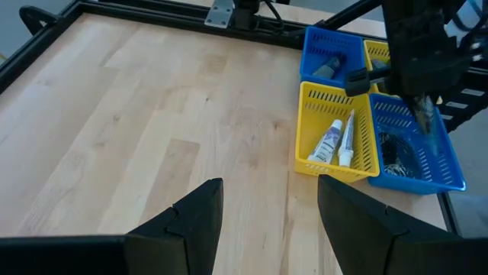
<question>From the wrist camera view, how far is the small white tube at 346,152 from the fingertips? I need it in centimeters. No need to be exact.</question>
<answer>30</answer>
<question>Is the yellow bin at 325,105 inside 67 cm of the manipulator's finger tips? Answer yes or no.</question>
<answer>Yes.</answer>
